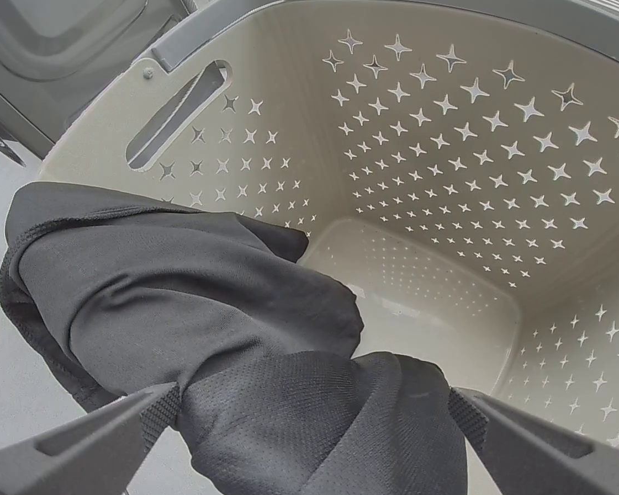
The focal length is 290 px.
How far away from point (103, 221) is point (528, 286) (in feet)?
1.382

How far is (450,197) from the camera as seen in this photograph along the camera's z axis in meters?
0.291

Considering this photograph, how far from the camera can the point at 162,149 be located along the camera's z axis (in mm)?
204

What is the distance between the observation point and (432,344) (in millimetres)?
361

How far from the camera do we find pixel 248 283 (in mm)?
165

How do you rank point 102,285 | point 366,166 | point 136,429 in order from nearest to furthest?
point 136,429, point 102,285, point 366,166

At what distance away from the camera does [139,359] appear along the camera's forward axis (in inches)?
3.75

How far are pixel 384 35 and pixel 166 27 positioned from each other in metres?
0.466

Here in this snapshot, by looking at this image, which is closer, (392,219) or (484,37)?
(484,37)

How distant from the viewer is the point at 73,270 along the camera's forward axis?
0.322ft

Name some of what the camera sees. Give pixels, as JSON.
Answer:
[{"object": "laundry basket", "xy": [549, 21]}]

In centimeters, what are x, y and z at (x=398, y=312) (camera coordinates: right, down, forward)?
(12.6, 9.2, 39.2)

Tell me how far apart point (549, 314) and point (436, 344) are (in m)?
0.149

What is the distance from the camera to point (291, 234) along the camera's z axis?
35.3 cm

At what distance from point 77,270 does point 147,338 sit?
0.139ft

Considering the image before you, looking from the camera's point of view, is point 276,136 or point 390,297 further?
point 390,297

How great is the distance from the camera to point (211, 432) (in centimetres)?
8.6

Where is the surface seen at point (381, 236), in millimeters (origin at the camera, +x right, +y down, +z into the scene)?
(111, -17, 437)
